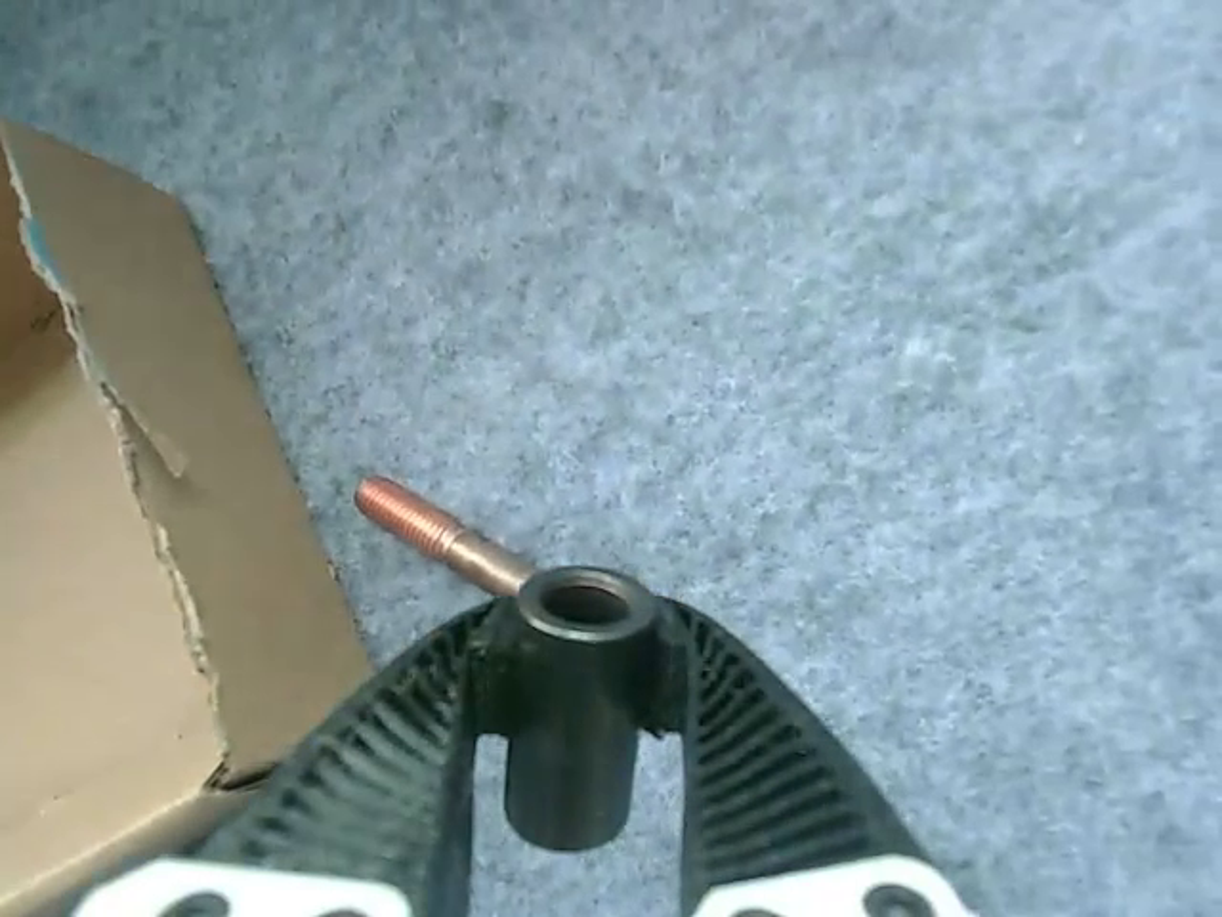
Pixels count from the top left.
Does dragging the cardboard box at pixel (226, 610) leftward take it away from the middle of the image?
Yes
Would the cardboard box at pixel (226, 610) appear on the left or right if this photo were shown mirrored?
Right
